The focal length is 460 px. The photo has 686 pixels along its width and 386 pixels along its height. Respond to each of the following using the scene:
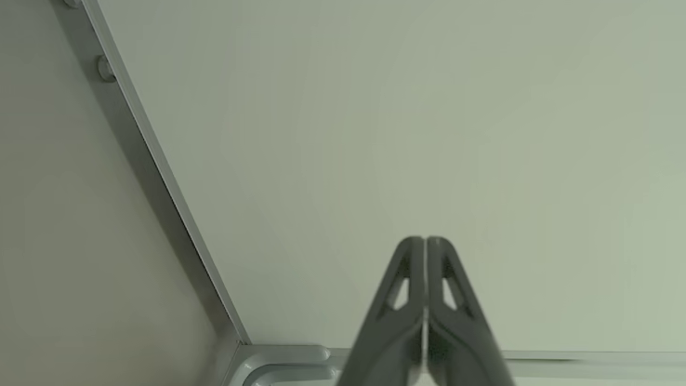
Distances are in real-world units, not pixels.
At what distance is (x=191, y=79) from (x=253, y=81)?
3.33 inches

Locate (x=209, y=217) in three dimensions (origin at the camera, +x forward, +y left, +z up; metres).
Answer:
(0.768, 0.212, -0.040)

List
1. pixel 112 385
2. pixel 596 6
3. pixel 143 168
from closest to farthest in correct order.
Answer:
pixel 596 6 < pixel 112 385 < pixel 143 168

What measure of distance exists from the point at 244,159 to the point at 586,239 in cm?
52.6

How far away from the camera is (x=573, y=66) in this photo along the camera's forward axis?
1.680 ft

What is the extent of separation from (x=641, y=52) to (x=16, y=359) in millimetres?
811

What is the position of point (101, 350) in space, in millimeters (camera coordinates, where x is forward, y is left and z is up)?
(683, 345, -227)

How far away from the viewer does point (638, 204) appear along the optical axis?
587 mm

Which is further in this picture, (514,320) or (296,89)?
(514,320)

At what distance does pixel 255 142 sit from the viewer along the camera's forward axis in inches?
26.41

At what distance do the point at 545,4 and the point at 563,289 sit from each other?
1.497 feet

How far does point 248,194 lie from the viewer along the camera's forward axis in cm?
72.5

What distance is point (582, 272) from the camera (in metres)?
0.678

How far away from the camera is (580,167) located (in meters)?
0.580

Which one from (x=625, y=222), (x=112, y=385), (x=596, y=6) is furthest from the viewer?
(x=112, y=385)

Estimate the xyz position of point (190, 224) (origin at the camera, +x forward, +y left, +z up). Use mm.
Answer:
(785, 248, -53)

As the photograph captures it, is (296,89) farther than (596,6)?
Yes

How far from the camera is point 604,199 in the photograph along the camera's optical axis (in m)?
0.595

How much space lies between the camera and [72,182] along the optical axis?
660mm

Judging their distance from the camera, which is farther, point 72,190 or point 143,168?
point 143,168

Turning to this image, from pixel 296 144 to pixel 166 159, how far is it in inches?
8.09

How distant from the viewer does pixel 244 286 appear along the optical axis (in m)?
0.845

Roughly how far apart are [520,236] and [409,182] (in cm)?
19.4
